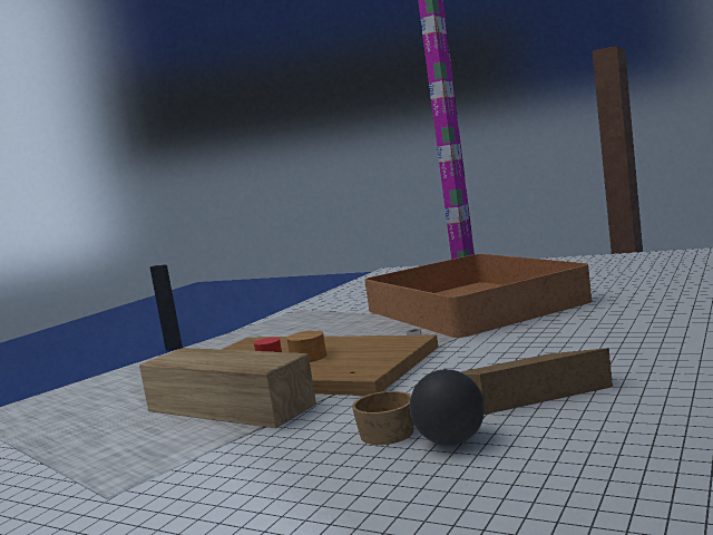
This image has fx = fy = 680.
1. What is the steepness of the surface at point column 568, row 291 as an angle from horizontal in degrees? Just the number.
90
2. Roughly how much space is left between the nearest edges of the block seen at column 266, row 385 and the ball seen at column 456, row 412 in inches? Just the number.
4.0
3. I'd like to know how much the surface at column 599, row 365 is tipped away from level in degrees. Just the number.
90
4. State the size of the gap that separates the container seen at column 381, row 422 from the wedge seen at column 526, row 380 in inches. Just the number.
1.7
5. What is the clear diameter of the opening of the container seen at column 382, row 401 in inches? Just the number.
1.3
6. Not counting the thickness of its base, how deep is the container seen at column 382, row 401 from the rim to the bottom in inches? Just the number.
0.6
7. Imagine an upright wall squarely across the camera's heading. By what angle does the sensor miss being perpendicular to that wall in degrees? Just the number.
82
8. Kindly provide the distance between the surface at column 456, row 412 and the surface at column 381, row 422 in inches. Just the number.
2.0
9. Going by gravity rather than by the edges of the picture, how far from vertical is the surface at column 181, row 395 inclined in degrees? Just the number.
0
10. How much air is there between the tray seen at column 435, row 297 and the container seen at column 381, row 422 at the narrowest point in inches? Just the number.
7.5
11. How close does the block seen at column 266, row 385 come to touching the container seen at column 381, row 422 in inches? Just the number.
2.4
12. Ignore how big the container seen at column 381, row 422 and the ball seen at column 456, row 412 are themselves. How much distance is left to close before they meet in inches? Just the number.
0.2
